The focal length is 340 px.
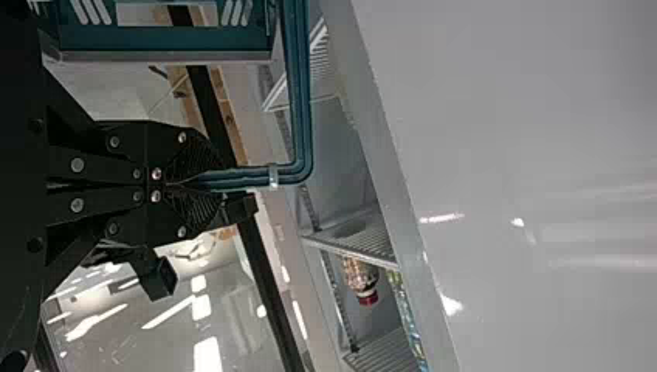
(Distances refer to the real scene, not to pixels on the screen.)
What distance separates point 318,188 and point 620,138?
52.9cm

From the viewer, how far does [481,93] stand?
10.36 inches

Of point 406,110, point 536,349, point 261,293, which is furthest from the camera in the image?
point 261,293

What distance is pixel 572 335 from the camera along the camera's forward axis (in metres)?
0.29

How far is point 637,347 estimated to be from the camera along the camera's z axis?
0.33m

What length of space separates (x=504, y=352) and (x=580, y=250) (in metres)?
0.12

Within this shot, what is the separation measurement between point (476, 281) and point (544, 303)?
8.0cm

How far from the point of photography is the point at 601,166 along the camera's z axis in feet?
1.04

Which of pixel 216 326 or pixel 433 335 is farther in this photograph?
pixel 216 326

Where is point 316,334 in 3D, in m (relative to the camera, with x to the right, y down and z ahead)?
(-0.026, 0.331, 0.740)

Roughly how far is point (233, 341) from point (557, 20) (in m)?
0.83

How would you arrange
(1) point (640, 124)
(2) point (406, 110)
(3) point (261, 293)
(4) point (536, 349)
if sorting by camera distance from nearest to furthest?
(2) point (406, 110), (4) point (536, 349), (1) point (640, 124), (3) point (261, 293)

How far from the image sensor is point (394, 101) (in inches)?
9.12

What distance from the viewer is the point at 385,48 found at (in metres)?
0.23

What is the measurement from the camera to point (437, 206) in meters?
0.24

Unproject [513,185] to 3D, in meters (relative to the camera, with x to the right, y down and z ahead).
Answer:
(0.150, 0.001, 0.272)

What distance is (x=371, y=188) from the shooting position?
80.7cm

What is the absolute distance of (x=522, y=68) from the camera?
0.28 m

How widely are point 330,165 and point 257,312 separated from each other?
39.0 cm

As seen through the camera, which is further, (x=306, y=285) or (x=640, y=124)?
(x=306, y=285)

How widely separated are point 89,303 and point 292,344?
1.467 feet

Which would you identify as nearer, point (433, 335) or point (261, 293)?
point (433, 335)

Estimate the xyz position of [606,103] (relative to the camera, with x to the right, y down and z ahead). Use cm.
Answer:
(27.1, -8.0, 32.5)
